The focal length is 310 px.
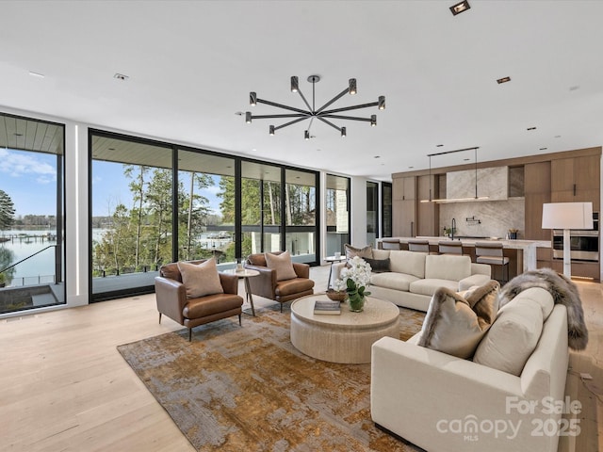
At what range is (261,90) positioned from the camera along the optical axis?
373 cm

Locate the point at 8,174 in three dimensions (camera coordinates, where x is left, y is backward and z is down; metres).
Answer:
(4.28, -4.46, -0.75)

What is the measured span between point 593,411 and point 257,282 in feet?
12.3

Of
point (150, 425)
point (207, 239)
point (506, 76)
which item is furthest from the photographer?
point (207, 239)

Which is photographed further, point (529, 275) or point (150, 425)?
point (529, 275)

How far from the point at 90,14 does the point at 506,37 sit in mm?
3398

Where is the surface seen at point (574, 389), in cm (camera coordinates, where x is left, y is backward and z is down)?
(-217, -244, 130)

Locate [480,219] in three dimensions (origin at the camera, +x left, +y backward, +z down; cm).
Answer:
(-510, -870, -17)

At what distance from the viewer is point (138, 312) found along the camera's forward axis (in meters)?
4.59

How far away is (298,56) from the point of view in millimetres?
2959

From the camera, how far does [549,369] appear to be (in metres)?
1.42

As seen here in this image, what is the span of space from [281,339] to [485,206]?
7.70 metres

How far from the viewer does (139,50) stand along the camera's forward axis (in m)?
2.84

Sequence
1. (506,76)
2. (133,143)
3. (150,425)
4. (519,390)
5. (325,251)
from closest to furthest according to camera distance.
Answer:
(519,390) → (150,425) → (506,76) → (133,143) → (325,251)

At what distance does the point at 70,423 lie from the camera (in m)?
2.08

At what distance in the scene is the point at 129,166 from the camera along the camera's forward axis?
5.84 metres

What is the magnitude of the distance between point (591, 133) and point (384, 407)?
21.8 feet

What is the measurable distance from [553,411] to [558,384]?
587 millimetres

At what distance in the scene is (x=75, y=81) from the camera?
3.47 meters

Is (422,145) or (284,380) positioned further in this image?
(422,145)

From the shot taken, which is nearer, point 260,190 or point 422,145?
point 422,145

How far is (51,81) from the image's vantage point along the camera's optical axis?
3486 millimetres

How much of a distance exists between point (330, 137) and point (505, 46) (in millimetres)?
3327
